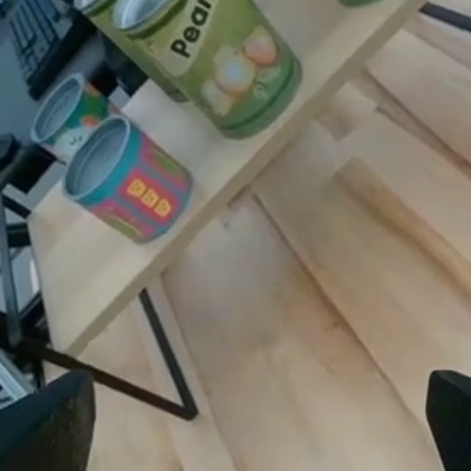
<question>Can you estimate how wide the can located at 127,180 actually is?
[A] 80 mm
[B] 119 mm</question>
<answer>[A] 80 mm</answer>
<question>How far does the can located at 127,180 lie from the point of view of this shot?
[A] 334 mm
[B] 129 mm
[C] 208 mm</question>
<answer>[A] 334 mm</answer>
